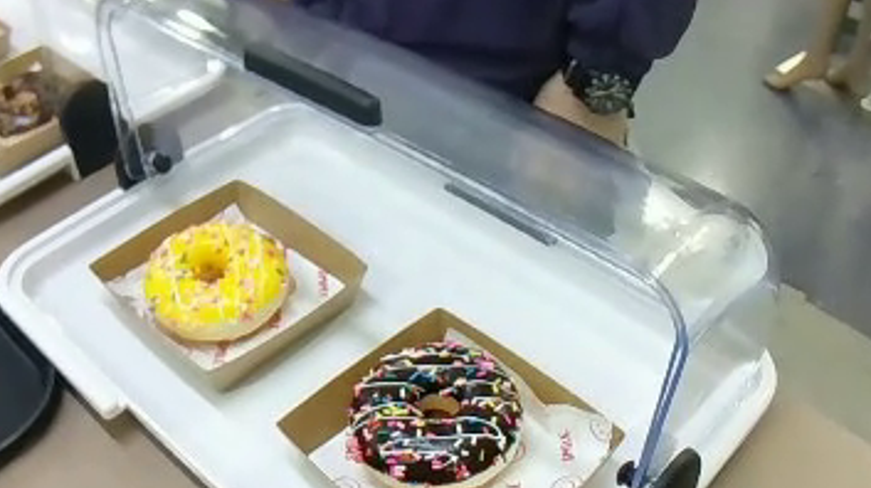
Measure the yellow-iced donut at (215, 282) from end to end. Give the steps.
True size ≈ 9.3 cm
Endpoints: (143, 287), (286, 275)
Apparent size = √((286 − 143)² + (287 − 275)²) = 144 px
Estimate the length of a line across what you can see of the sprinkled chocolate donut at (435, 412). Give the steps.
True size ≈ 9.1 cm
Endpoints: (351, 417), (521, 417)
Apparent size = 521 − 351 = 170 px
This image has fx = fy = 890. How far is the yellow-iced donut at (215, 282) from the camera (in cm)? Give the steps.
Depth = focal length × true size ÷ apparent size = 890 × 9.3 ÷ 144 = 57.5 cm
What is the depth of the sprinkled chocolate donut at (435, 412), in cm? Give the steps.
Depth = focal length × true size ÷ apparent size = 890 × 9.1 ÷ 170 = 47.6 cm
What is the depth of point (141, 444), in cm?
51.4
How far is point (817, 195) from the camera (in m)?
2.090
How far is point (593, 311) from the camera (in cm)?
56.9
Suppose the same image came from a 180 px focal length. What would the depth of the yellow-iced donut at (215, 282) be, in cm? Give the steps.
Depth = focal length × true size ÷ apparent size = 180 × 9.3 ÷ 144 = 11.6 cm
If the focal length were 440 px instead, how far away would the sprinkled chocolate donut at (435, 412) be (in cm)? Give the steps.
Depth = focal length × true size ÷ apparent size = 440 × 9.1 ÷ 170 = 23.6 cm
